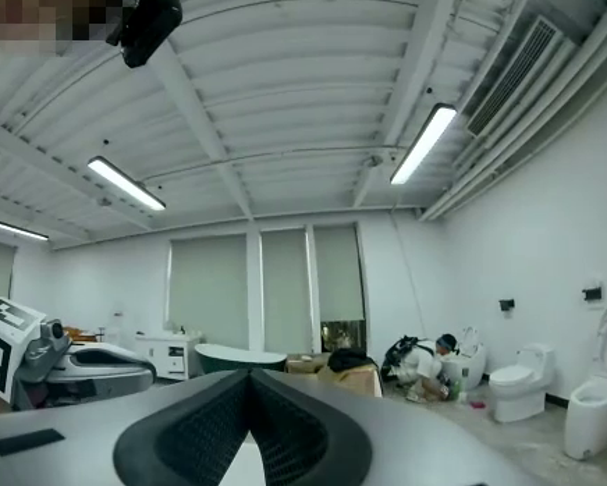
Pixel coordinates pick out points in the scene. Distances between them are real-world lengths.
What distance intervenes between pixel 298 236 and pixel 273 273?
747mm

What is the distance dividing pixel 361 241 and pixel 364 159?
132.2 cm

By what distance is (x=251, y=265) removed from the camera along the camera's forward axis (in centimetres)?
328.3

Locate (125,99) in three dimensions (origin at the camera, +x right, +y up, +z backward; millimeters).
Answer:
(-1327, 1207, -1152)

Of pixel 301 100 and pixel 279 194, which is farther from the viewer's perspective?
pixel 279 194

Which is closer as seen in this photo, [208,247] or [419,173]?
[419,173]

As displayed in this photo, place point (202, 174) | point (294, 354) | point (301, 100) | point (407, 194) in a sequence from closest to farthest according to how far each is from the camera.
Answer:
point (301, 100) → point (202, 174) → point (294, 354) → point (407, 194)

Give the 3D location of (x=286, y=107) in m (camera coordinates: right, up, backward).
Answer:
(-0.110, 1.169, -1.690)

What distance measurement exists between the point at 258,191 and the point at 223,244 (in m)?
1.123

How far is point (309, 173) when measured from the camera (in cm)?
268.3

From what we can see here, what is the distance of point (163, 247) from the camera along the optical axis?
3.215 meters

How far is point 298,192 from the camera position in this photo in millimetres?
3125

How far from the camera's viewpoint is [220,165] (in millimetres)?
1919

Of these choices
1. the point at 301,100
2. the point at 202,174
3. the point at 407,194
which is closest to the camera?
the point at 301,100

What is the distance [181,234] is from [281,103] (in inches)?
110.20

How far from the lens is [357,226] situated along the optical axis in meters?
3.490

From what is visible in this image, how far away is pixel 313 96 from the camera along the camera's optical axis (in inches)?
63.51

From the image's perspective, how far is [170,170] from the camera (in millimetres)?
2145

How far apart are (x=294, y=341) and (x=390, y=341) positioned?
4.777 ft

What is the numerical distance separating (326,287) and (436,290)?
1.777 meters

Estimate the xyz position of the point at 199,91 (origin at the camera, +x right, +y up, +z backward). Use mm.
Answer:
(-749, 1223, -1355)

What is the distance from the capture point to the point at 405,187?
3.142 metres

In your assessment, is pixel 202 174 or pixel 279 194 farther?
pixel 279 194
